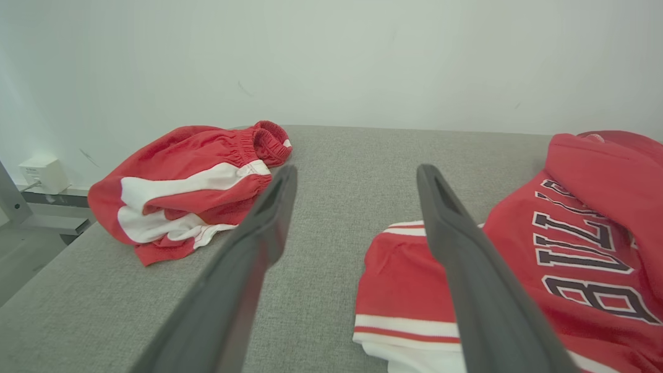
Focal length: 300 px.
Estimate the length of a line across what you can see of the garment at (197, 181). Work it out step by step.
Physical span ≈ 22.5 cm
Endpoints: (111, 234), (283, 130)
Apparent span = √((283 − 111)² + (234 − 130)²) = 201 px
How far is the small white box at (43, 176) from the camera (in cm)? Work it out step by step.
Physical span ≈ 9.1 cm
Endpoints: (28, 184), (61, 167)
Apparent span = √((61 − 28)² + (184 − 167)²) = 37 px
Depth = focal length × physical span / apparent span = 300 × 9.1 / 37 = 73.8 cm
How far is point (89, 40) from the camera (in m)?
0.609
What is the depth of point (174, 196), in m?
0.240
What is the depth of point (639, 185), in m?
0.263
